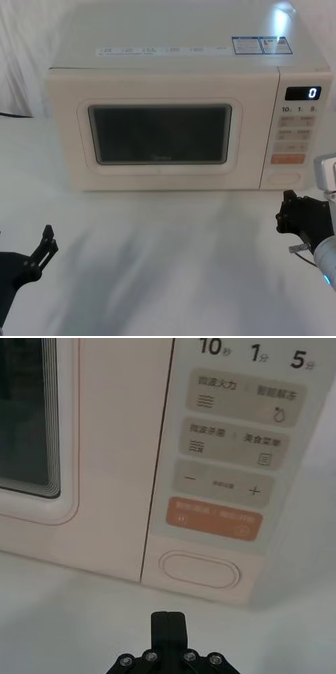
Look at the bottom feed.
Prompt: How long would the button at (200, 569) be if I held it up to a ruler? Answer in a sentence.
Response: The overall length of the button at (200, 569) works out to 5.5 cm.

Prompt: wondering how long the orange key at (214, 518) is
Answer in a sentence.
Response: Based on the photo, the length of the orange key at (214, 518) is estimated at 5.9 cm.

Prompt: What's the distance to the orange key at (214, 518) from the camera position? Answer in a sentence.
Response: The distance from the camera to the orange key at (214, 518) is 23.1 cm.

